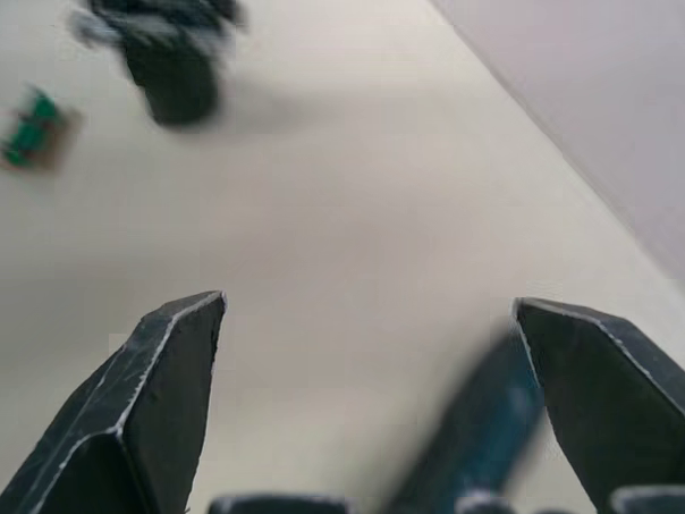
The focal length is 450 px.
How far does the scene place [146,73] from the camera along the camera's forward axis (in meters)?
0.245

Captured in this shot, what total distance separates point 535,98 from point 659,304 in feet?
0.553

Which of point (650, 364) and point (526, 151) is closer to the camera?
point (650, 364)

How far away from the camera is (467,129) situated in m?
0.296

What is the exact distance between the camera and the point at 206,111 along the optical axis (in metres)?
0.279

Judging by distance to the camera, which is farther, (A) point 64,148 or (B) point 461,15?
(B) point 461,15

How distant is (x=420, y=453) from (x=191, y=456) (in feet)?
0.425

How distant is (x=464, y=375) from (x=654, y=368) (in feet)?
0.456

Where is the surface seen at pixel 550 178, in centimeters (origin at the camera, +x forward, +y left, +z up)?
(27.8, -13.0, 4.9)

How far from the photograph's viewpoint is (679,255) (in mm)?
251

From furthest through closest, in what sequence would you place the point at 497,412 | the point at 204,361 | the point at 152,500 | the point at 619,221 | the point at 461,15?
the point at 461,15
the point at 619,221
the point at 497,412
the point at 204,361
the point at 152,500

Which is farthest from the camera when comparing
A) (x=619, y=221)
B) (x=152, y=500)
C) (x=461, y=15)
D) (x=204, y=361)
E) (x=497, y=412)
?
(x=461, y=15)

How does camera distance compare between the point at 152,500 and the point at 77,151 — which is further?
the point at 77,151

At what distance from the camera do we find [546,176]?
279 millimetres

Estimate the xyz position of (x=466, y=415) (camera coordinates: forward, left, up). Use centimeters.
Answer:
(19.0, -5.3, -6.8)

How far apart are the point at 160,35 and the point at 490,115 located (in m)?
0.211

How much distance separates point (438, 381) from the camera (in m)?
0.196

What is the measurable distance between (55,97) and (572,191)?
32.6 centimetres

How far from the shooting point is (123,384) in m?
0.063

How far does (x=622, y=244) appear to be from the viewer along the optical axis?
253mm

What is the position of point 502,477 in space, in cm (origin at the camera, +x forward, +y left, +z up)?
(17.7, -6.4, -8.8)

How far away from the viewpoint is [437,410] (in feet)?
0.623

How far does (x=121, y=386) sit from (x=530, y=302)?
0.081 m
